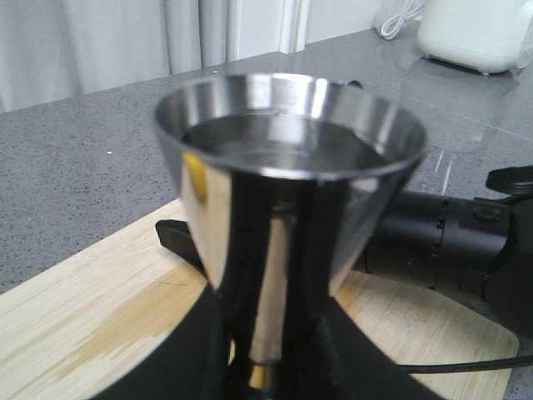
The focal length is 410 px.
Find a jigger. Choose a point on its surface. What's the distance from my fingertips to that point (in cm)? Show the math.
Where the fingertips would meet: pixel (265, 299), depth ≈ 11.6 cm
Jigger: pixel (289, 164), depth ≈ 9.9 cm
Ahead = object depth - fingertip depth = 9.9 - 11.6 = -1.7 cm
Right of the fingertips ≈ 0.6 cm
Down from the fingertips ≈ -3.8 cm
Total distance = √(ahead² + right² + down²) = √((-1.7)² + 0.6² + (-3.8)²) = 4.2 cm
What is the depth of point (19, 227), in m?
0.351
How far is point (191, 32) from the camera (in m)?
0.669
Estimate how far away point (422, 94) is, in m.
0.696
